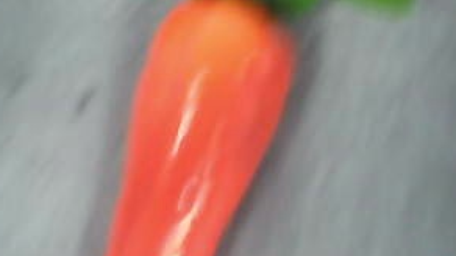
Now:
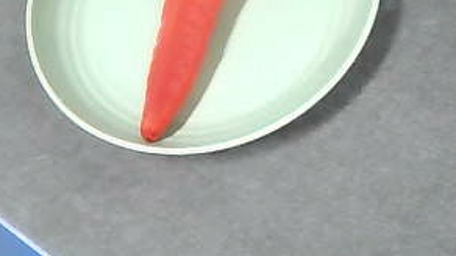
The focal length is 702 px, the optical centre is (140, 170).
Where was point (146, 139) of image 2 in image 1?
out of view
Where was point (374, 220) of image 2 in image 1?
out of view
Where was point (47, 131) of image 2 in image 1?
out of view
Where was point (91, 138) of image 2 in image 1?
out of view
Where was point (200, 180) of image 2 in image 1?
out of view
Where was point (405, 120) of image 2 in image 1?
out of view
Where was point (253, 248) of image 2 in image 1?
out of view
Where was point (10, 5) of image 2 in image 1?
out of view
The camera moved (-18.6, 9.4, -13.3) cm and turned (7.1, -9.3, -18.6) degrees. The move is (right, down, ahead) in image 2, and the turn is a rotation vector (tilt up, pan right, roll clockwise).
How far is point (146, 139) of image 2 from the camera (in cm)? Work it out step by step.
Same point in image 1: out of view, so can't triangulate
Estimated depth ≈ 38.6 cm
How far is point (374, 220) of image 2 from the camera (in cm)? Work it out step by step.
Same point in image 1: out of view, so can't triangulate
Estimated depth ≈ 35.1 cm
